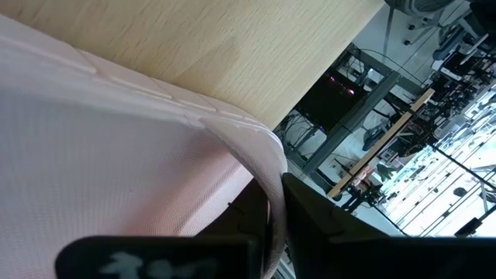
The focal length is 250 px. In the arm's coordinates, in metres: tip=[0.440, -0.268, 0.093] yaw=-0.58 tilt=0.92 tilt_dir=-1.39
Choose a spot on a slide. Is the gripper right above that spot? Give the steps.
Slide: pixel (266, 174)
Where the gripper would land: (229, 141)
Error right in the image ≈ -0.007 m, after correcting for the viewing angle (in raw pixels, the point is right of the landing spot)
Error up in the image ≈ 0.019 m, after correcting for the viewing angle (in raw pixels, the point is below the landing spot)
Image right, in the arm's axes = (cos(yaw), sin(yaw)) = (cos(-0.58), sin(-0.58)) = (0.836, -0.548)
Image up, in the arm's axes = (-sin(yaw), cos(yaw)) = (0.548, 0.836)
Move = error right × image right + error up × image up = -0.007 × (0.836, -0.548) + 0.019 × (0.548, 0.836) = (0.005, 0.020) m
Goal = tip + move = (0.440, -0.268) + (0.005, 0.020) = (0.445, -0.248) m
Length of the move = √(0.005² + 0.020²) = 0.021 m
Lined up (within 0.02 m)? 0.021 ≥ 0.02, so no
